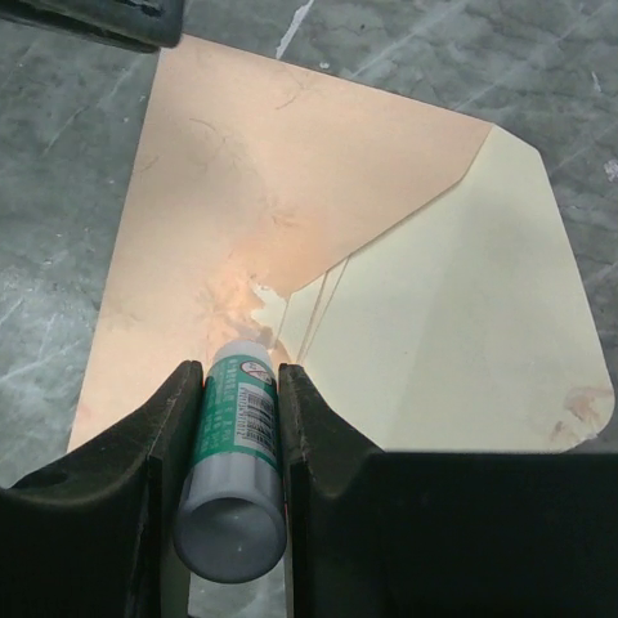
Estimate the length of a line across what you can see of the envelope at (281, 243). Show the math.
Actual span ≈ 15.4 cm
Edge pixels: (116, 242), (569, 245)
Span in pixels = √((569 - 116)² + (245 - 242)²) = 453 px
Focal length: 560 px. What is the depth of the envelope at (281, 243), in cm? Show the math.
Depth = focal length · actual span / span in pixels = 560 · 15.4 / 453 = 19.0 cm
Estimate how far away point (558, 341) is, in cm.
18.5
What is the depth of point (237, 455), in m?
0.105
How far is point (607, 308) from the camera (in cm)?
19.8
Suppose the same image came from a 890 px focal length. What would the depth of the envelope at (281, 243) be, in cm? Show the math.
Depth = focal length · actual span / span in pixels = 890 · 15.4 / 453 = 30.3 cm
